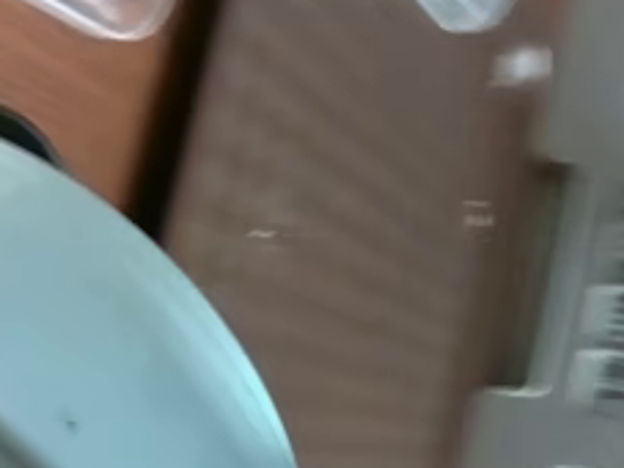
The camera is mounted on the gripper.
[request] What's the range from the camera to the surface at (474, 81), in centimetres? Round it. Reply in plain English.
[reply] The estimated depth of the surface at (474, 81) from the camera is 46 centimetres.
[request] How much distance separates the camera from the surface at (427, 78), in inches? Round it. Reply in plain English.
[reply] The distance between the lens and the surface at (427, 78) is 16 inches.
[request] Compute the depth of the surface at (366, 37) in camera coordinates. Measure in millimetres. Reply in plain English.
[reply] The camera sees the surface at (366, 37) at a depth of 354 millimetres.
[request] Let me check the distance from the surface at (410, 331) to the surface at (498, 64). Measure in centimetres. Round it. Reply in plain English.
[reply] As the crow flies, the surface at (410, 331) to the surface at (498, 64) is 16 centimetres.
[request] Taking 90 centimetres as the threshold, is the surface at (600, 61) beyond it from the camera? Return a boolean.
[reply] false
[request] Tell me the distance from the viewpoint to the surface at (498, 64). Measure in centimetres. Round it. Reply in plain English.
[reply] From the viewpoint of this photo, the surface at (498, 64) is 49 centimetres away.
